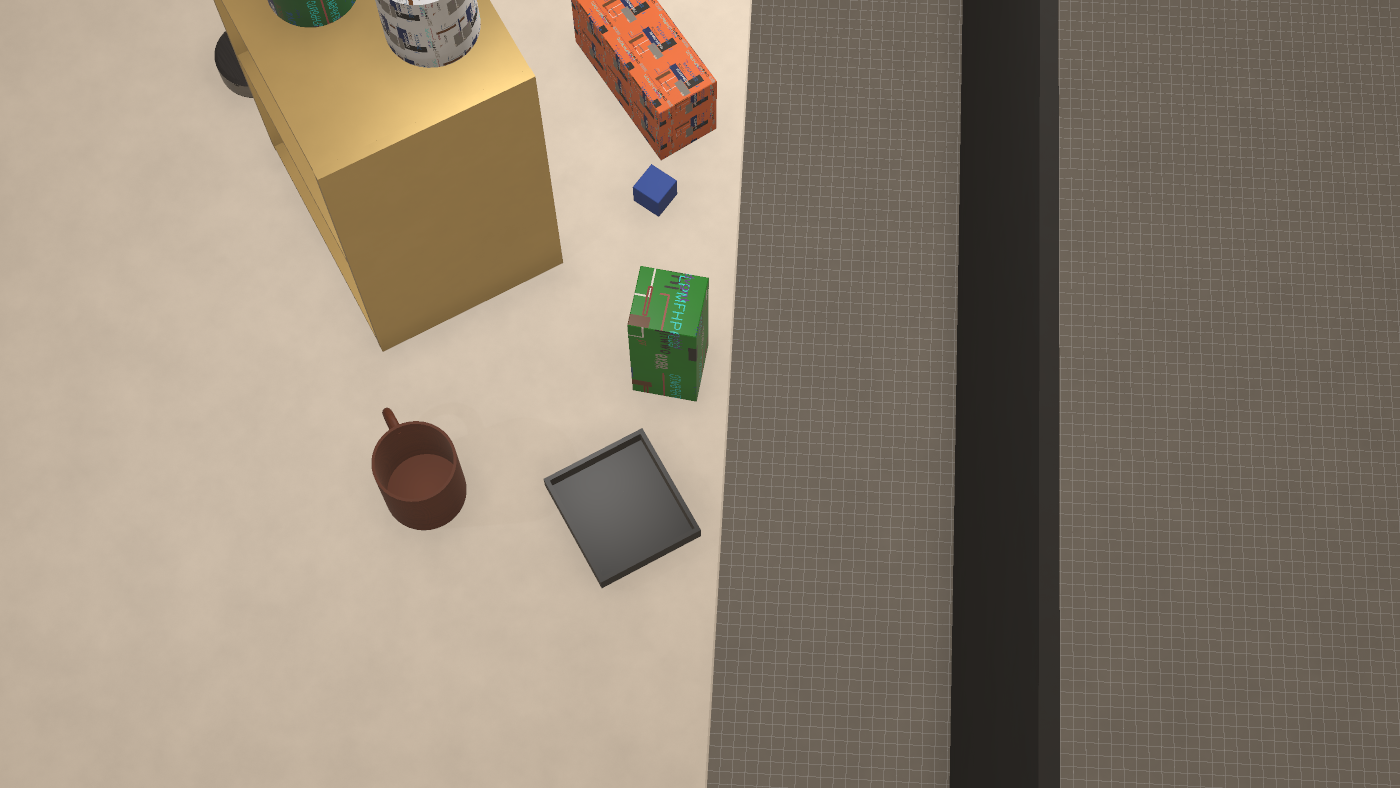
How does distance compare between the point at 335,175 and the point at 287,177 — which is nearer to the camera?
the point at 335,175

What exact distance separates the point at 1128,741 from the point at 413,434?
1.13 meters

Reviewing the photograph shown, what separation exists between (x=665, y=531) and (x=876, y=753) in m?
0.72

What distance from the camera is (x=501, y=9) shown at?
2407mm

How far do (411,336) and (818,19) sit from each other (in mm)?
1135

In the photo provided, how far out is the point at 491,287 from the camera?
2.26 metres

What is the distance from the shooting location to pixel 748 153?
3.08 metres

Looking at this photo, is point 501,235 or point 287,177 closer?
point 501,235

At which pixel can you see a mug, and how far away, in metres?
(418, 473), 2.205 metres

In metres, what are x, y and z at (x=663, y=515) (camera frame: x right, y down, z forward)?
(-0.038, 0.126, 2.189)

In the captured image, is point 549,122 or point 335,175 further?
point 549,122

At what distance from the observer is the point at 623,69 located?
226.9cm

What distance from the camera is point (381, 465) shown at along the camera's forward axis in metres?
2.15

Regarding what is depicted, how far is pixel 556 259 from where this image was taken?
7.473 feet

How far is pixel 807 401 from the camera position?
294.1 cm

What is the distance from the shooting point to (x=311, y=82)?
75.24 inches

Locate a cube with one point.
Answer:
[655, 190]

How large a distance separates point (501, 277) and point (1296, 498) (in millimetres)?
1240

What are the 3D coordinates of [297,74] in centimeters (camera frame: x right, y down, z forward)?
(-36.4, -28.9, 191.4)
